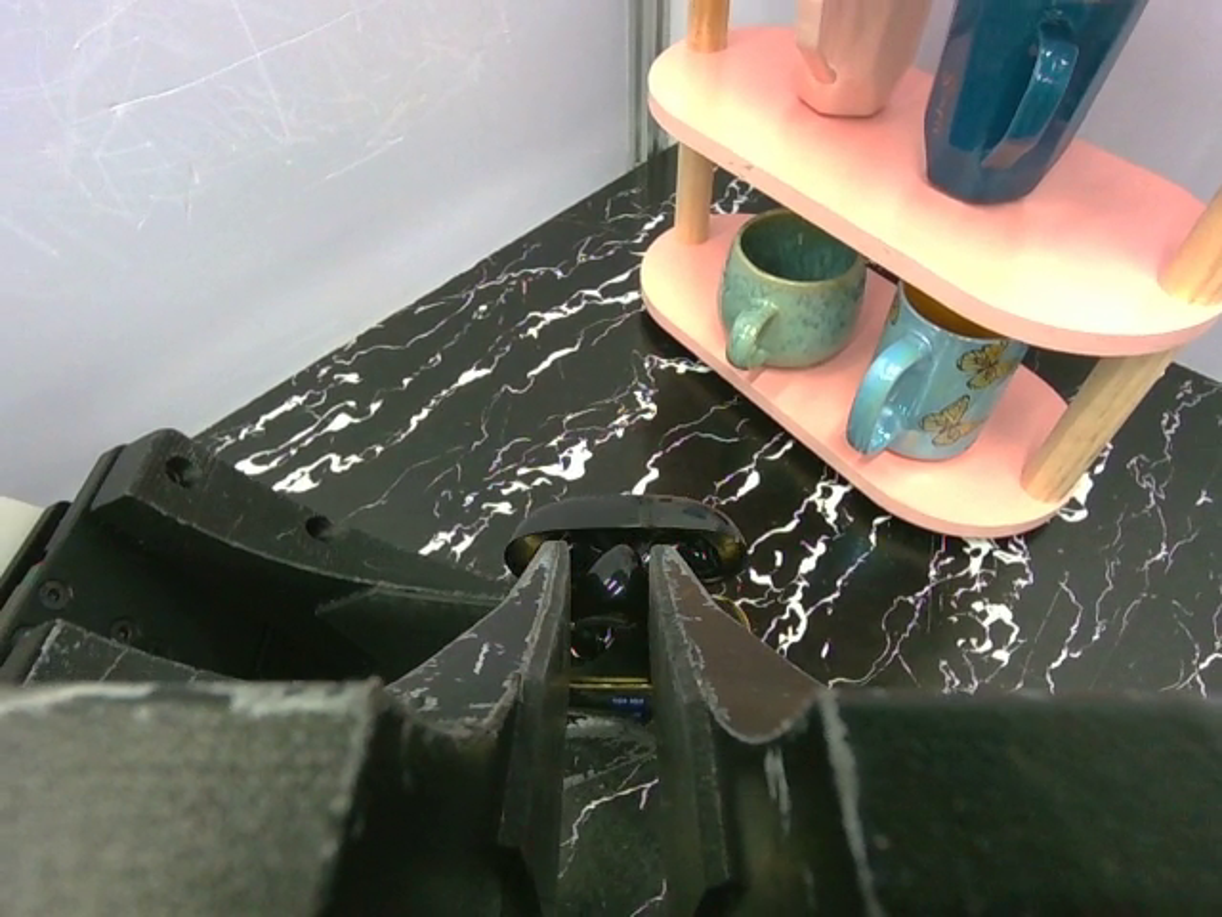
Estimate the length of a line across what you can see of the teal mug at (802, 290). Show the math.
True span: about 9.8 cm
Opposite edges: (720, 290), (862, 290)
Span in the image = 862 - 720 = 142 px
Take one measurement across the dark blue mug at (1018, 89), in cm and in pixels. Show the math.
True span: about 7.5 cm
Opposite edges: (938, 67), (1086, 109)
Span in the image = sqrt((1086 - 938)^2 + (109 - 67)^2) = 154 px
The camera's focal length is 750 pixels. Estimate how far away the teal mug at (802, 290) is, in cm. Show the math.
Depth = focal length * true span / span in the image = 750 * 9.8 / 142 = 51.8 cm
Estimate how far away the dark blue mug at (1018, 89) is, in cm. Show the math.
Depth = focal length * true span / span in the image = 750 * 7.5 / 154 = 36.5 cm
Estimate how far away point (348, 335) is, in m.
0.649
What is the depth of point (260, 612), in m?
0.174
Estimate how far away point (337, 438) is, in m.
0.572
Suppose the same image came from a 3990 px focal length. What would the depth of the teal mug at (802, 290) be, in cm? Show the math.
Depth = focal length * true span / span in the image = 3990 * 9.8 / 142 = 275.4 cm
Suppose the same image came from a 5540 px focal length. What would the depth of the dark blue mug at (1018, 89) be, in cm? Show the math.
Depth = focal length * true span / span in the image = 5540 * 7.5 / 154 = 269.8 cm
